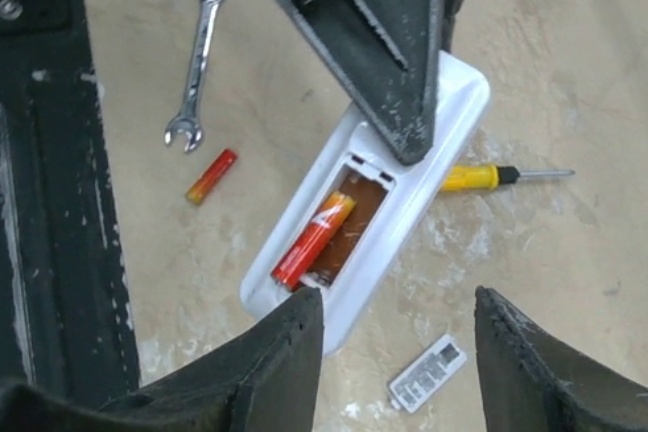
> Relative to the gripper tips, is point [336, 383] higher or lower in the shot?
Lower.
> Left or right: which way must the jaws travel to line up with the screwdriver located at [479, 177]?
right
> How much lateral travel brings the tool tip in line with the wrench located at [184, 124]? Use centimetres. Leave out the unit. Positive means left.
15
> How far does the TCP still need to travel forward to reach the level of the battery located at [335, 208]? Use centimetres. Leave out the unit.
7
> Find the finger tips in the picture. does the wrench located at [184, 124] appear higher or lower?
Higher.
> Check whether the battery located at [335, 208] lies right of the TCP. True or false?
False.
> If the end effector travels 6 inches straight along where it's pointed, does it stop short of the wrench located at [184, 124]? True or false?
True.
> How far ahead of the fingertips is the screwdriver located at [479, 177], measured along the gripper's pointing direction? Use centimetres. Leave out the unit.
22
